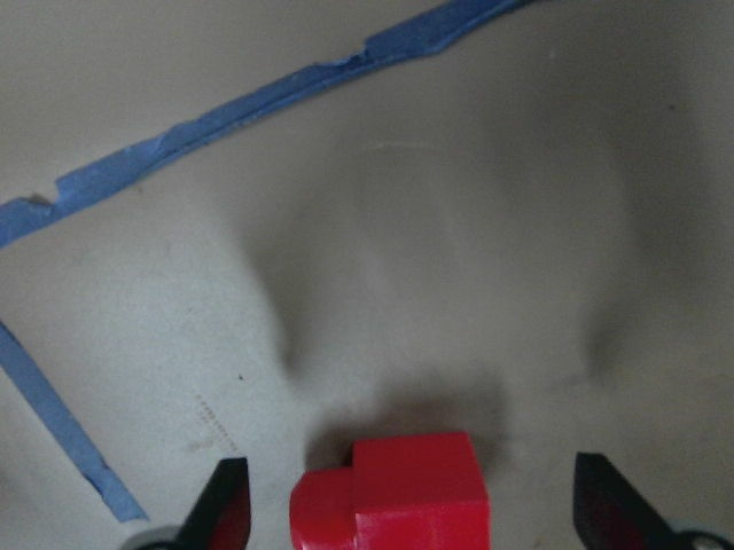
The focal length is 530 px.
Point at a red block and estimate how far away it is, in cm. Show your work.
Position in the image: (411, 493)
Opposite edges: (294, 491), (485, 491)
Size in pixels = 485 - 294 = 191 px
Physical size ~ 5.6 cm
Depth = focal length * physical size / size in pixels = 530 * 5.6 / 191 = 15.5 cm
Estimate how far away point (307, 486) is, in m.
0.161
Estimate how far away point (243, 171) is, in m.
0.142
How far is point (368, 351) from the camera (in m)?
0.162
